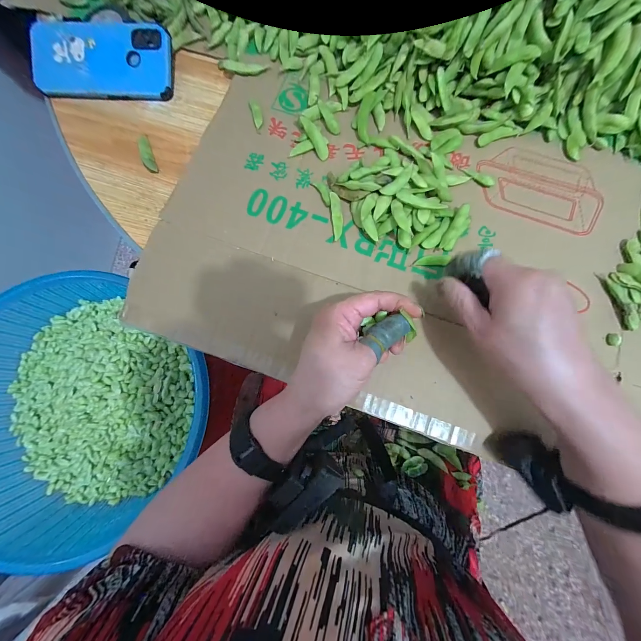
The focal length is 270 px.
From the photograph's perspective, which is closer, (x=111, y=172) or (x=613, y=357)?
(x=613, y=357)

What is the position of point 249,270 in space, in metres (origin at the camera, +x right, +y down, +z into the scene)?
(-0.076, -0.053, 0.289)

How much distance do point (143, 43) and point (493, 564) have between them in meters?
1.423

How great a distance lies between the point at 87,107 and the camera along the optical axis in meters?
0.327

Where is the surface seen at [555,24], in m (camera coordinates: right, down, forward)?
(0.237, -0.299, 0.273)

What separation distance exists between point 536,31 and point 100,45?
485 mm

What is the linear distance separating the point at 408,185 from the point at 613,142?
0.816 feet

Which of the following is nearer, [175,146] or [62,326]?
[175,146]

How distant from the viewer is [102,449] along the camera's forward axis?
432mm

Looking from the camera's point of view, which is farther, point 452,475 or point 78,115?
point 452,475

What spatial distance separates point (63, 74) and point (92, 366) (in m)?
0.370

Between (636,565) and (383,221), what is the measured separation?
0.325 meters

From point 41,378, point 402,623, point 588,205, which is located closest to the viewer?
point 402,623

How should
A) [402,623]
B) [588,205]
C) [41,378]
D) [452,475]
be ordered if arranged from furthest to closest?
[41,378]
[452,475]
[588,205]
[402,623]

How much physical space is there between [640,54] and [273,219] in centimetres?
40.9

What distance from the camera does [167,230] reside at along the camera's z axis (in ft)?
0.962

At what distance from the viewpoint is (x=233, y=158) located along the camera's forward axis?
0.314m

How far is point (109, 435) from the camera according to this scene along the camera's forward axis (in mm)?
415

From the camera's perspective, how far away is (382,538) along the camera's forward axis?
0.266 m

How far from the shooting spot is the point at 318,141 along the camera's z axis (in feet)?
1.001

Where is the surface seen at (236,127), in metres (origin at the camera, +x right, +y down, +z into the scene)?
(-0.100, -0.228, 0.321)

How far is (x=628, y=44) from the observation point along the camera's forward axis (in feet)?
0.884

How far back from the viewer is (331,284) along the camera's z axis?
291mm
